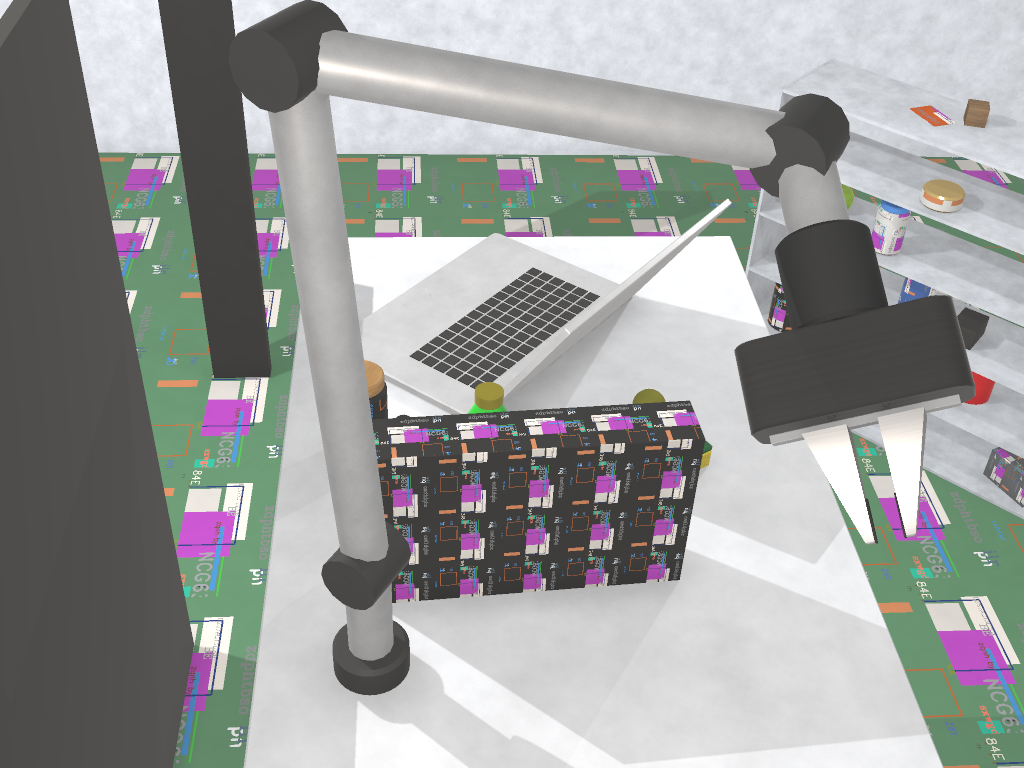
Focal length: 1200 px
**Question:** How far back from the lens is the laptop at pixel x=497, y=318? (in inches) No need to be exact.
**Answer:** Approx. 61 inches.

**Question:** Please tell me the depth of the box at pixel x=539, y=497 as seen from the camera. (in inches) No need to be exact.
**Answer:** Approx. 44 inches.

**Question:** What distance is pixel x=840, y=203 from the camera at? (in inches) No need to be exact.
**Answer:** Approx. 32 inches.

